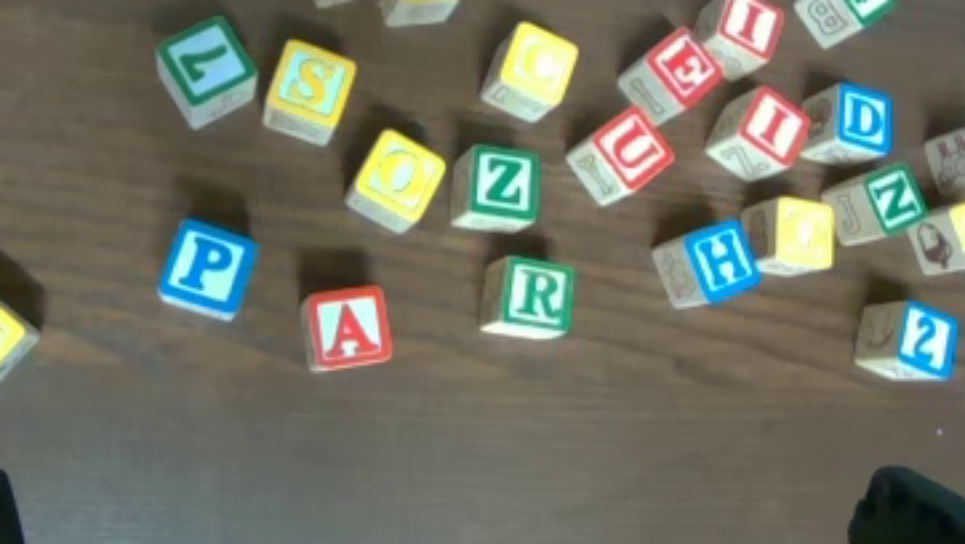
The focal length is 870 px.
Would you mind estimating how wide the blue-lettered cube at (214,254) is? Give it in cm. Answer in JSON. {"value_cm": 3.1}
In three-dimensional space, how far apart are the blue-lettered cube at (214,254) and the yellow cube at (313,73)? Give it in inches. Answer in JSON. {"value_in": 3.3}
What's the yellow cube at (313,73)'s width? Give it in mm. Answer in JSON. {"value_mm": 31}
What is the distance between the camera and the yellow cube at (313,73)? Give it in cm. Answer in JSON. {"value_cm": 35.1}
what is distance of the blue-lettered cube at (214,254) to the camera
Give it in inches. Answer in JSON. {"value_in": 12.9}
